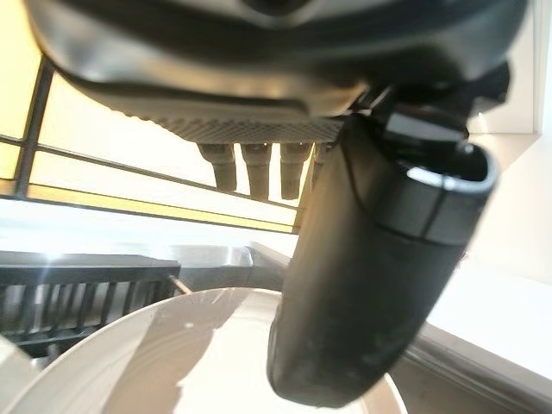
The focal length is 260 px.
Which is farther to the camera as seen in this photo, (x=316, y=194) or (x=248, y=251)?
(x=248, y=251)

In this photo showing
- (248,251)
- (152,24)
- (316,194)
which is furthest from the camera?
(248,251)

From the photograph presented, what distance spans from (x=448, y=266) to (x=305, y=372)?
48mm

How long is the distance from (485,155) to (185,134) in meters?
0.069

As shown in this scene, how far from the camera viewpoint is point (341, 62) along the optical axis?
0.151 feet

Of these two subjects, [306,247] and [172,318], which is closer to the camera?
[306,247]

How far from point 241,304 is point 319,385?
0.123 metres

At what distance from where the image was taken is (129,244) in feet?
1.115

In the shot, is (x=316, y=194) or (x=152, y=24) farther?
(x=316, y=194)

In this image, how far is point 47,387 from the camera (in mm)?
122

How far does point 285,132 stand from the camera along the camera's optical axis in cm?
7.0

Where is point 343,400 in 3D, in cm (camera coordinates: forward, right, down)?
(8.2, 1.8, 5.6)

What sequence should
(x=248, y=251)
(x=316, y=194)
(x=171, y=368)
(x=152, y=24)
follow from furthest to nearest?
1. (x=248, y=251)
2. (x=171, y=368)
3. (x=316, y=194)
4. (x=152, y=24)

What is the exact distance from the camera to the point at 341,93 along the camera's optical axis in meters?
0.053

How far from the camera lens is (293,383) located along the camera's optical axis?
8.3 cm

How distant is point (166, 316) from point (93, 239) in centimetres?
22.4

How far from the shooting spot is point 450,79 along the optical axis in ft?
0.154

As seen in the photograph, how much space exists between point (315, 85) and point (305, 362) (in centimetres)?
6.7

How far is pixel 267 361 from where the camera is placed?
108 mm

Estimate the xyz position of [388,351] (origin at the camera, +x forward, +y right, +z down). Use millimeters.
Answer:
(64, 25, 32)

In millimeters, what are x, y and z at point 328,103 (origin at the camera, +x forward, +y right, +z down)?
(56, 9, -25)

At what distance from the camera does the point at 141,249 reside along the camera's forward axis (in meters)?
0.339
